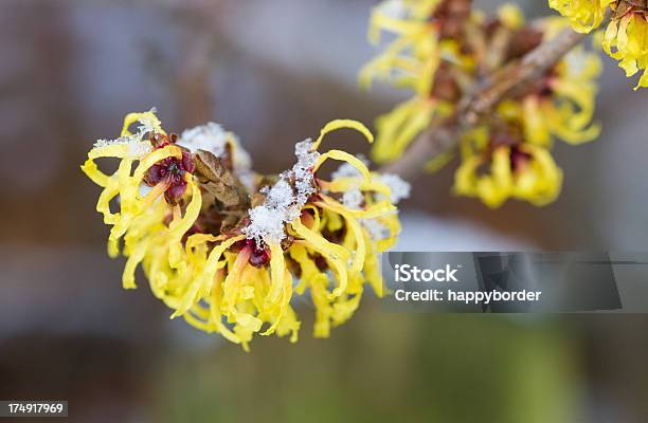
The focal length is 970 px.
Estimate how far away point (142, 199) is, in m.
0.101
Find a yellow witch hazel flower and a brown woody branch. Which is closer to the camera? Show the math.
Yellow witch hazel flower: pixel (244, 227), depth ≈ 10.4 cm
Brown woody branch: pixel (482, 103), depth ≈ 13.6 cm
Comparison: 10.4 < 13.6
Answer: yellow witch hazel flower
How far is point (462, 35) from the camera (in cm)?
14.4
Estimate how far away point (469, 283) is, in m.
0.136
